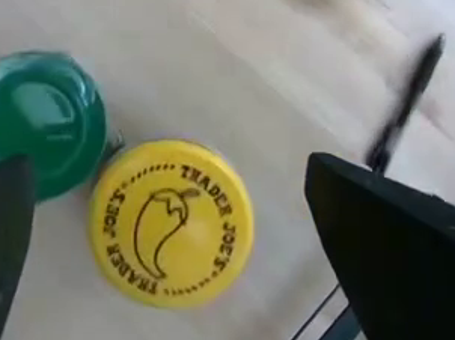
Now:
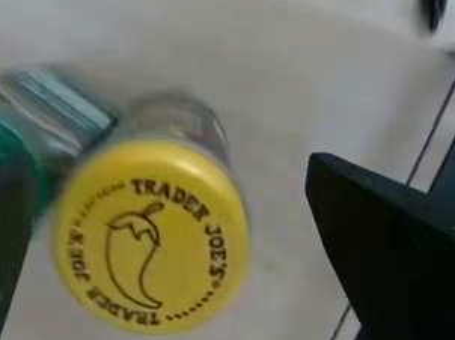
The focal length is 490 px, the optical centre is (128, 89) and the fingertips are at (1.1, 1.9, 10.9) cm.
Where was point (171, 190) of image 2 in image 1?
[210, 183]
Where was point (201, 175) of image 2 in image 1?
[233, 181]
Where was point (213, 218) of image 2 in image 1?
[232, 217]
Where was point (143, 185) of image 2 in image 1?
[190, 172]
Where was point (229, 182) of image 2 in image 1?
[249, 197]
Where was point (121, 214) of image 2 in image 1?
[164, 189]
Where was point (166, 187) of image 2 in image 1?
[207, 180]
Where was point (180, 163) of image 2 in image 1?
[220, 166]
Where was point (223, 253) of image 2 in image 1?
[230, 249]
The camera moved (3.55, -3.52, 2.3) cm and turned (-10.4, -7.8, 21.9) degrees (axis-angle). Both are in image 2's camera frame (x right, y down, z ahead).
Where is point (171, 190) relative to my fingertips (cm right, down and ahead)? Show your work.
In image 1: (210, 183)
Lens distortion: small
Without the rotation = (210, 183) rotated by (10.4, 7.8, -21.9) degrees = (291, 46)
Disparity in y = 46 - 190 = -144 px
Pixels from centre = 46 - 89 = -43 px
Depth = (focal length * move down - pixels from centre * move ahead) / disparity = (490 * (-3.52) - (-43) * 2.3) / (-144) = (-1724.8 - (-98.9)) / (-144) = -1625.9 / (-144) = 11.3 cm
Right of the camera = (x - centre x) * depth / focal length = (171 - 128) * 11.3 / 490 = 1.0 cm
Down from the camera = (y - centre y) * depth / focal length = (190 - 89) * 11.3 / 490 = 2.3 cm
From the fingertips = (right, down, depth) - fingertips = (1.0, 2.3, 11.3) - (1.1, 1.9, 10.9) = (-0.1, 0.4, 0.4) cm
Between the fingers? yes
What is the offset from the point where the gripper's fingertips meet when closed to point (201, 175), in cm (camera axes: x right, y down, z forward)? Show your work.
In image 1: (233, 181)
Lens distortion: small
Without the rotation = (233, 181) rotated by (10.4, 7.8, -21.9) degrees = (314, 35)
Disparity in y = 35 - 175 = -140 px
Pixels from centre = 35 - 89 = -54 px
Depth = (focal length * move down - pixels from centre * move ahead) / disparity = (490 * (-3.52) - (-54) * 2.3) / (-140) = (-1724.8 - (-124.2)) / (-140) = -1600.6 / (-140) = 11.4 cm
Right of the camera = (x - centre x) * depth / focal length = (201 - 128) * 11.4 / 490 = 1.7 cm
Down from the camera = (y - centre y) * depth / focal length = (175 - 89) * 11.4 / 490 = 2.0 cm
From the fingertips = (right, down, depth) - fingertips = (1.7, 2.0, 11.4) - (1.1, 1.9, 10.9) = (0.6, 0.1, 0.5) cm
Between the fingers? yes
